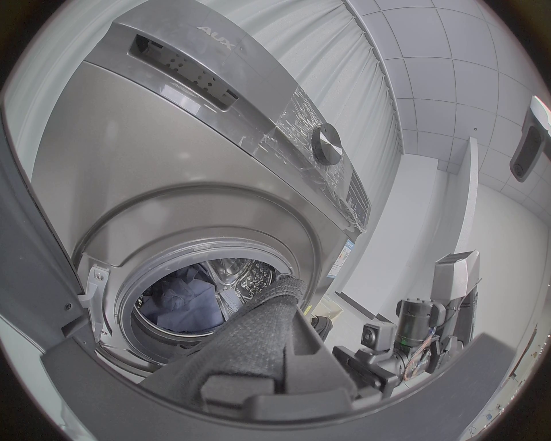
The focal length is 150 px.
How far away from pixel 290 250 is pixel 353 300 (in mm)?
2512

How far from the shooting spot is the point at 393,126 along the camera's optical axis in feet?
5.302

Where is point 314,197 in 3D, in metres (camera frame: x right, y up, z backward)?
(0.058, 0.034, -0.218)

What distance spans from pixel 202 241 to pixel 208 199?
4.8cm

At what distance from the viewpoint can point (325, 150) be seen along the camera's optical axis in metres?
0.176

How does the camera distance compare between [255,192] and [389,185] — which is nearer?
[255,192]

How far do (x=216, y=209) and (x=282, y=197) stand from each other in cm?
8.3

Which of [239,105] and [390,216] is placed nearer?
[239,105]

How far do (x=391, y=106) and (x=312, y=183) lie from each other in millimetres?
2514

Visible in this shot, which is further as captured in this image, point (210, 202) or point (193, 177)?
point (210, 202)

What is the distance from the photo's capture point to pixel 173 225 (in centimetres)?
13.7

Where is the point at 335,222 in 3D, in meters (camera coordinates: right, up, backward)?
(0.116, -0.004, -0.276)

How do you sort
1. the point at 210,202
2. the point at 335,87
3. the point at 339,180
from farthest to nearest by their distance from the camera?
1. the point at 335,87
2. the point at 339,180
3. the point at 210,202

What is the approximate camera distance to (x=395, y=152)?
75.51 inches

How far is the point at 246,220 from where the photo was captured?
186mm

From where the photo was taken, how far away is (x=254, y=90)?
115mm

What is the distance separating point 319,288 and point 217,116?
39.2 cm

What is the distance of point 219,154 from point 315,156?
12.2 centimetres

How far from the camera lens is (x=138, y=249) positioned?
0.121 meters

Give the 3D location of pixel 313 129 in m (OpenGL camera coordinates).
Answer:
(0.051, 0.120, -0.175)

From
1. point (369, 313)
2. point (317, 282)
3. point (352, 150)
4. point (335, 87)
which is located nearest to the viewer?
point (317, 282)

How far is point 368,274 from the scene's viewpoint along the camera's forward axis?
6.706 feet

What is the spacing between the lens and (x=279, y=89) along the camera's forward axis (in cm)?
13.2
